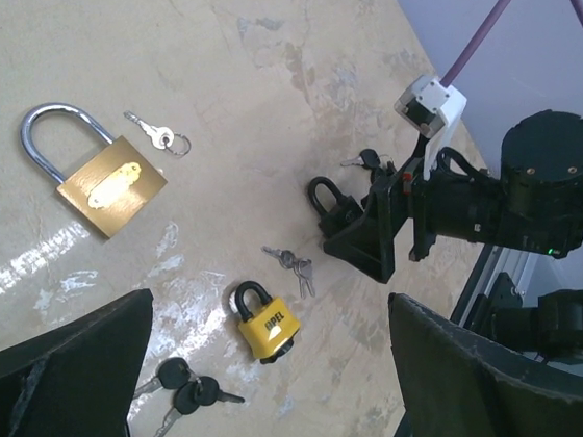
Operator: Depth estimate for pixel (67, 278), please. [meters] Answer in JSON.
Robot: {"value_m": 0.284}
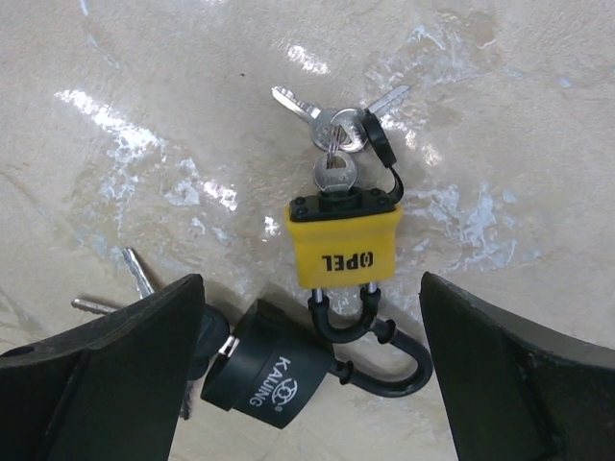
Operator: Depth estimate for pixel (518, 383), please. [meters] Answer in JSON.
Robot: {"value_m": 0.078}
